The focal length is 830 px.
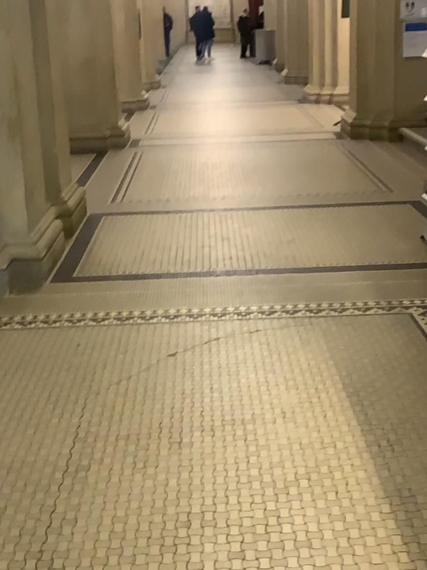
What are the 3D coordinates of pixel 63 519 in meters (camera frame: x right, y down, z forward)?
(-0.46, 0.72, 2.68)

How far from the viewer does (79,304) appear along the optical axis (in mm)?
4527

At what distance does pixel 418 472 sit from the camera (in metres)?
2.86

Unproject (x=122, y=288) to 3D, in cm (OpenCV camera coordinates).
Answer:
(-51, 2, 471)

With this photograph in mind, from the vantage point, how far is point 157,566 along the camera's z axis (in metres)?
2.45

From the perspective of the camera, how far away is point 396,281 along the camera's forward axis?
4.68m

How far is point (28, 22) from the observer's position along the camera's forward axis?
4.71 m

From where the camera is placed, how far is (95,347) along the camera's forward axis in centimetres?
400

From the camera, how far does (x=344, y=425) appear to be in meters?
3.19

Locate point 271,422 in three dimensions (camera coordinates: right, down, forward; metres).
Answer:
(0.22, 0.51, 3.25)

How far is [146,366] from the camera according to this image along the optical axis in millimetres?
3768

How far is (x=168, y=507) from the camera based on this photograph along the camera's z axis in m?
2.73
